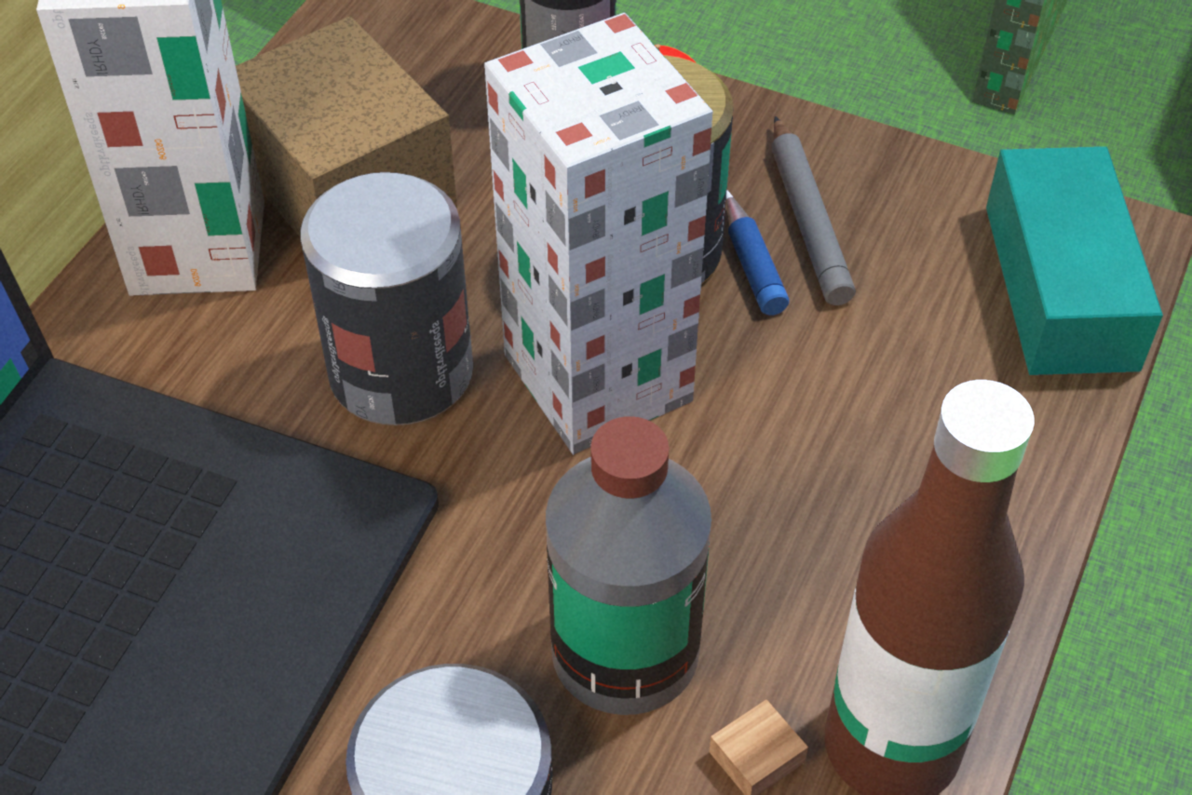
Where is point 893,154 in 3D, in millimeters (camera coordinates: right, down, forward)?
(171, -140, 971)

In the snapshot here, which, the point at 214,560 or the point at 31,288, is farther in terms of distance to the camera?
the point at 31,288

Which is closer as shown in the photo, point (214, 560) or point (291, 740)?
point (291, 740)

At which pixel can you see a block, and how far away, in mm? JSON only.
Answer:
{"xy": [1072, 262], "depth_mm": 856}

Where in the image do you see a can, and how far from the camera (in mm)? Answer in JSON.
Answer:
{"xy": [389, 296], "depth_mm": 770}

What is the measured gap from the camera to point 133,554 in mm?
787

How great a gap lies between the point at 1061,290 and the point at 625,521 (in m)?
0.306

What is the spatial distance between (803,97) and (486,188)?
1.530 m

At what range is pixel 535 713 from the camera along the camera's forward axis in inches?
27.97

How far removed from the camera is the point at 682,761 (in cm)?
73.4

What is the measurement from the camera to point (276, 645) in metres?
0.756

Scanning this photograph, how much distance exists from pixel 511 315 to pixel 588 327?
7.9cm

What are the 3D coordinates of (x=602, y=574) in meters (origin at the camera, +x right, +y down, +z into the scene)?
(0.002, 0.070, 0.665)

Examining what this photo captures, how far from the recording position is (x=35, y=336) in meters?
0.846

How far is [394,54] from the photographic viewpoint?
1027 mm

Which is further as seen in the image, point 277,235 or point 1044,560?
point 277,235

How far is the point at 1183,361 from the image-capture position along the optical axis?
2102mm

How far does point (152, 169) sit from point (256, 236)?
9.2cm

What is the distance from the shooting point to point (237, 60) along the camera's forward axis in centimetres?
246.3
